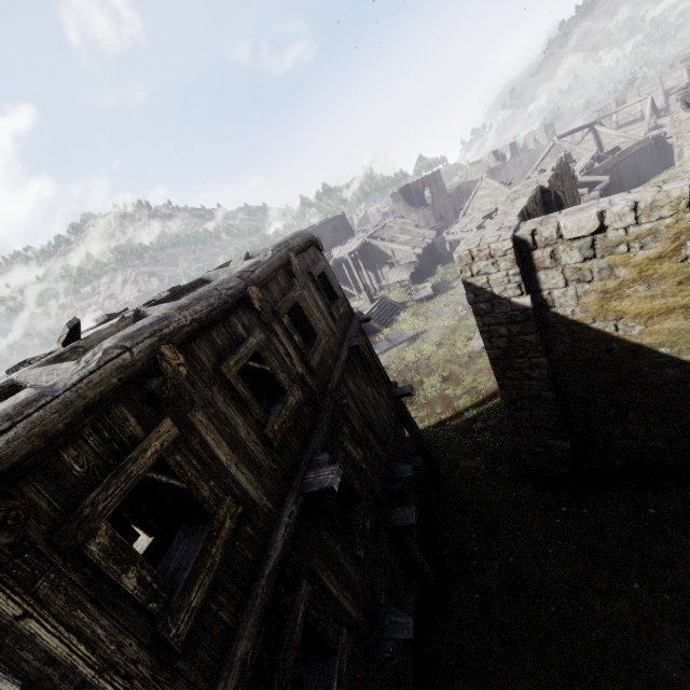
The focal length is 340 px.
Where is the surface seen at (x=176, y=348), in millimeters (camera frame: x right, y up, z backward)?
(-1937, -43, -3961)

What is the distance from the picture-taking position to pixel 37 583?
231 cm

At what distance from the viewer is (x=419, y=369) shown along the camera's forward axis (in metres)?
20.4

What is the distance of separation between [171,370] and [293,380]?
8.35ft

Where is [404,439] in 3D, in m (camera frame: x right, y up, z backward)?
(1.85, -2.92, -10.66)

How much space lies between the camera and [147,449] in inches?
127

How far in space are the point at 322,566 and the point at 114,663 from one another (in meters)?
2.97

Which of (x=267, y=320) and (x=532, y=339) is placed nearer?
(x=267, y=320)

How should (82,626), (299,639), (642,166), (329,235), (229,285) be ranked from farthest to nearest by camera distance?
1. (329,235)
2. (642,166)
3. (229,285)
4. (299,639)
5. (82,626)

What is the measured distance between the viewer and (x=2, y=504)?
2260 millimetres

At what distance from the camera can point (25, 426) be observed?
249 cm

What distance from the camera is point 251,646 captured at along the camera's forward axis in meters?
3.34

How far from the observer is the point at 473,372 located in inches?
704

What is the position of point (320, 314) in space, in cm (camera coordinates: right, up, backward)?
(-58, 73, -821)

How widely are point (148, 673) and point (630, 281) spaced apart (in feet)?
29.1

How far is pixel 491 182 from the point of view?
99.0ft

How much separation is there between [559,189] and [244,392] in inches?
457

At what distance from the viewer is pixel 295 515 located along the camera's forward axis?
183 inches

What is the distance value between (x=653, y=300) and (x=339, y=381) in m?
6.31

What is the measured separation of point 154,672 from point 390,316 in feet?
88.6

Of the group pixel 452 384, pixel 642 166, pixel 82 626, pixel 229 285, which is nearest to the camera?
pixel 82 626

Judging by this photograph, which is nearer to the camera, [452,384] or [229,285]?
[229,285]

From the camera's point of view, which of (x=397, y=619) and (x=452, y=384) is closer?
(x=397, y=619)
